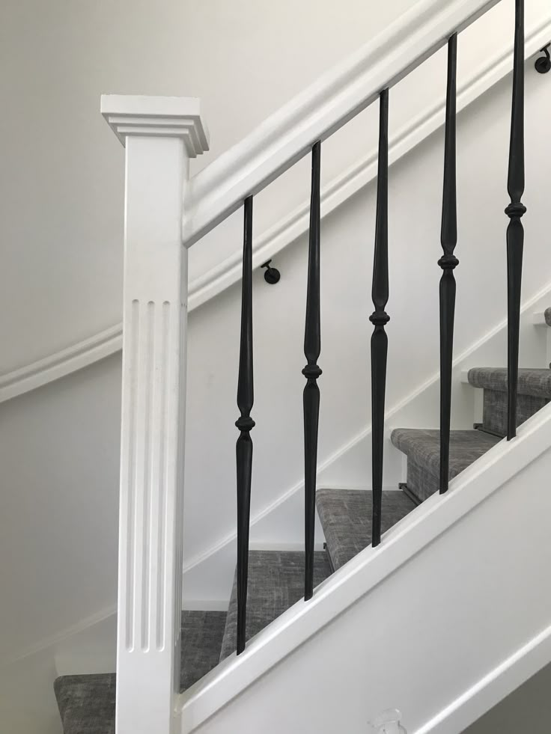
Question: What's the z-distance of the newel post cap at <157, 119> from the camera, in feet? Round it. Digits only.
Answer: 5

